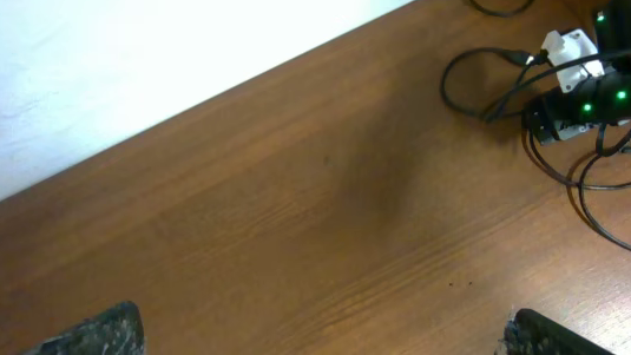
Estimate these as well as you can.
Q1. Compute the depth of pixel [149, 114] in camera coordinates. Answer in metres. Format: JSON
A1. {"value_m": 0.631}

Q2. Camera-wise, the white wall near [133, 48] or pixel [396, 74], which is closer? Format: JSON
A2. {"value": "white wall near [133, 48]"}

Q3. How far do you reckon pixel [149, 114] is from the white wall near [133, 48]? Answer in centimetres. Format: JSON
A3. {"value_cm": 13.2}

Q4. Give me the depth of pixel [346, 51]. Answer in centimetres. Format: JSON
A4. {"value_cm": 67.3}

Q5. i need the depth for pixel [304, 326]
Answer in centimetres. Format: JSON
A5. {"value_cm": 50.2}

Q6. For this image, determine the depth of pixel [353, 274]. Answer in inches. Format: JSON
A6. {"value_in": 20.5}

